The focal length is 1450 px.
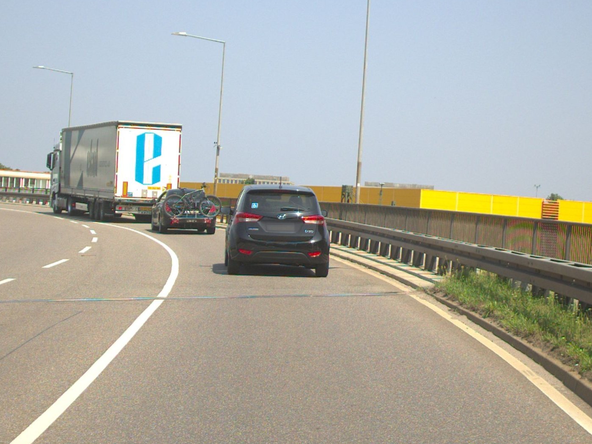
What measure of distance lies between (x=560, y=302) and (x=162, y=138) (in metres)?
40.3

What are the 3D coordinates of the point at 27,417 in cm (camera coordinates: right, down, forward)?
(-178, 130, 964)

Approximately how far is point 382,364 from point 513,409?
9.09ft

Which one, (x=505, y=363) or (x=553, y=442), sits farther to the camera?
(x=505, y=363)

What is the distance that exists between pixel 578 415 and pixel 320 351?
408 centimetres

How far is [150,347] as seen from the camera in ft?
45.9

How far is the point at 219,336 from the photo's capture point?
49.9 ft

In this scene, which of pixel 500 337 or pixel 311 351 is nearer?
pixel 311 351

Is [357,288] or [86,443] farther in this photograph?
[357,288]

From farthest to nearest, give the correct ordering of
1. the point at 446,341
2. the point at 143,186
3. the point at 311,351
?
the point at 143,186
the point at 446,341
the point at 311,351

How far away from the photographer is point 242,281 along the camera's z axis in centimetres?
2361

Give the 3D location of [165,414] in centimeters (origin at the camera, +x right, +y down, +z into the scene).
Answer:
(-89, 131, 989)

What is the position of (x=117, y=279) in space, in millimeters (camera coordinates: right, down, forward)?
(-2840, 913, 23081)

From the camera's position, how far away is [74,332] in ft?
50.1

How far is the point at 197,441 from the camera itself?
350 inches

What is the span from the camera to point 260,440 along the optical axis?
8950mm

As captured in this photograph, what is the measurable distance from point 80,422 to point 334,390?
239 cm

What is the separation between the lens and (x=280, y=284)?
23308 mm

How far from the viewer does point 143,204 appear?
2209 inches

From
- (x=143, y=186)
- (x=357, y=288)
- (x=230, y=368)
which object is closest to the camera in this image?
(x=230, y=368)

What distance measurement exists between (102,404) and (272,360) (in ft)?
9.55

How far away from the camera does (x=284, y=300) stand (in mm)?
20100

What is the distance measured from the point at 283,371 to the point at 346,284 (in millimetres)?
11721
